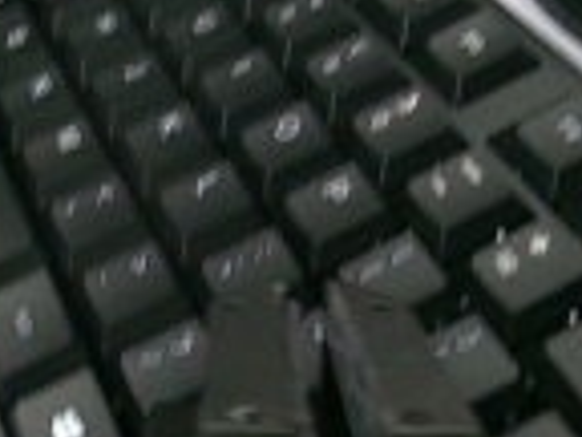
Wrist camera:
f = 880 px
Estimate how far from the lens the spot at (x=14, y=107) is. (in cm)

Roughly 18.6 centimetres

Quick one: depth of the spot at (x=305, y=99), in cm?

Roughly 18.0 centimetres

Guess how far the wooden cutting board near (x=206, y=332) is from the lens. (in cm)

Can't see any wooden cutting board

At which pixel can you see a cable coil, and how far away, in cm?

Cable coil not visible

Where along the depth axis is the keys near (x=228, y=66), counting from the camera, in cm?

Roughly 18.2 centimetres

